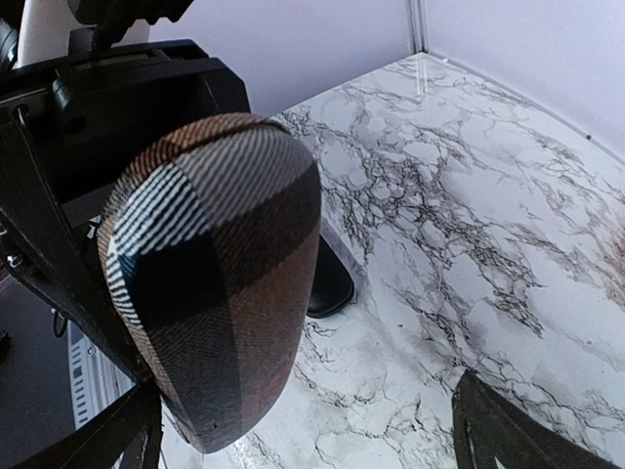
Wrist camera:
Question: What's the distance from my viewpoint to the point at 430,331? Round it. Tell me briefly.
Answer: That's 0.30m.

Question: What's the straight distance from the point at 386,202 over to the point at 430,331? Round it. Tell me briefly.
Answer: About 0.17m, straight-line.

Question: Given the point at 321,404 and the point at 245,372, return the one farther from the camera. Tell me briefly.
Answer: The point at 321,404 sits farther back.

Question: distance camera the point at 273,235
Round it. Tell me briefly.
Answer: It's about 0.07m away.

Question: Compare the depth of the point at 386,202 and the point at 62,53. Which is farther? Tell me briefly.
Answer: It would be the point at 386,202.

